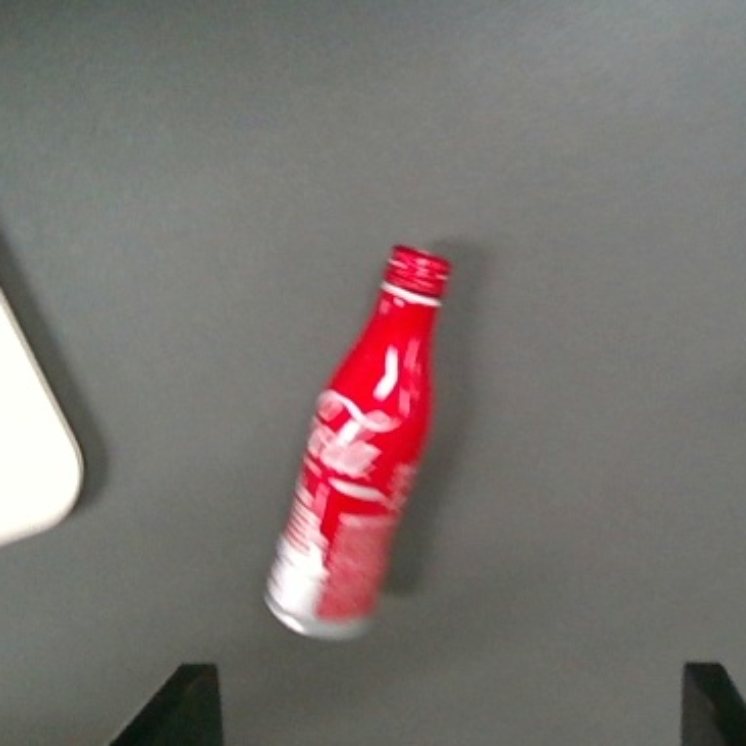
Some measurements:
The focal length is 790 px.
Input: How much jaw opening does the bottle at (363, 445) require?
A: 0.023 m
B: 0.050 m
C: 0.011 m
Output: B
Input: What's the physical length of the bottle at (363, 445)?
A: 0.396 m
B: 0.042 m
C: 0.089 m
D: 0.188 m
Output: D
